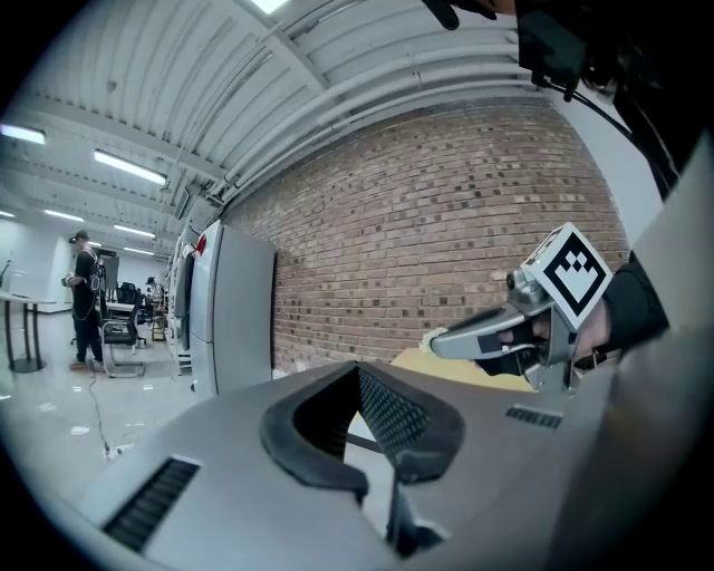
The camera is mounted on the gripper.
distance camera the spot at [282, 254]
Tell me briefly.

1.50 m from the camera.

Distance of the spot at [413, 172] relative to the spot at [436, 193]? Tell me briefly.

Approximately 0.24 m.

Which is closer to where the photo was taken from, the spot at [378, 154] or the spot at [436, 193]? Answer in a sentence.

It's the spot at [436, 193].

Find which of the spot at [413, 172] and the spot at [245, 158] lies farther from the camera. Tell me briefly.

The spot at [245, 158].

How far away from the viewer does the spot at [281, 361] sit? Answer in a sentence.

Its depth is about 1.35 m.

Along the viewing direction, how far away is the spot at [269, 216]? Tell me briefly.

1.72 m or so.

